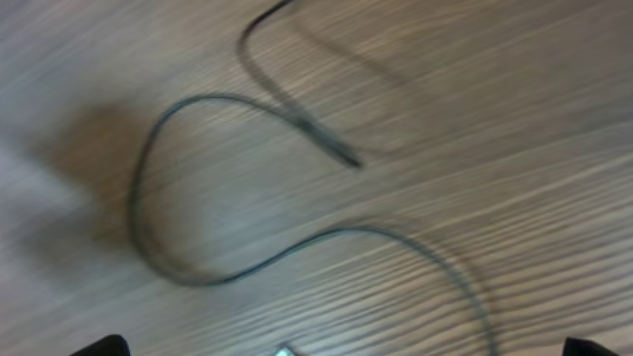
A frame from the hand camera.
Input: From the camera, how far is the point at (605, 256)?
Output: 27.1 centimeters
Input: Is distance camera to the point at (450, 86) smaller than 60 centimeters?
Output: Yes
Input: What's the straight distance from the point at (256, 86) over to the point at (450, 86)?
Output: 13.2 centimeters
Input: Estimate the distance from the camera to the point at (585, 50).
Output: 26.2 centimeters
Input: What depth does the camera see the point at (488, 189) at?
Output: 28.6 centimeters
